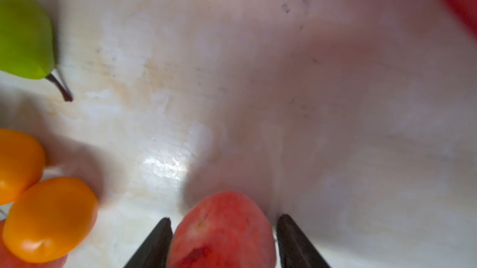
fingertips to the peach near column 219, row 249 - 0.027 meters
